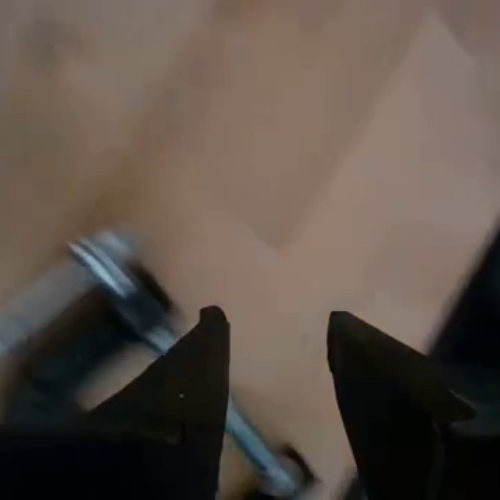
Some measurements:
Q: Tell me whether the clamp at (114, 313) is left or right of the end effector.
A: left
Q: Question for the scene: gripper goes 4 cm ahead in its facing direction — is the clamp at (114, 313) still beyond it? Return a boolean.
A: true
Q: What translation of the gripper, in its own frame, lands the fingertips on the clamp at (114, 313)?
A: left 5.9 cm; down 2.9 cm; forward 6.5 cm
